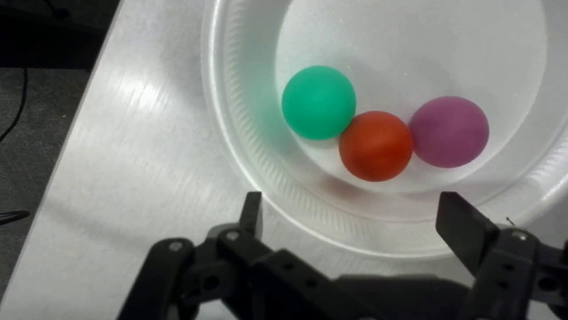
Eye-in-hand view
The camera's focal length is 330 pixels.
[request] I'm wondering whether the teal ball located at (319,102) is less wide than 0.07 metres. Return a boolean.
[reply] True
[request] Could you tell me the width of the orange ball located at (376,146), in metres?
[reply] 0.037 metres
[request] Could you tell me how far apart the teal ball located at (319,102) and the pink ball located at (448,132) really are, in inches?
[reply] 2.6 inches
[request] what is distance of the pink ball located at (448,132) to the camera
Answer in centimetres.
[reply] 16.1 centimetres
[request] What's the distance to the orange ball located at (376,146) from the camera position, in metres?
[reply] 0.166 metres
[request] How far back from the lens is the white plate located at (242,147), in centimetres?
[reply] 18.6 centimetres
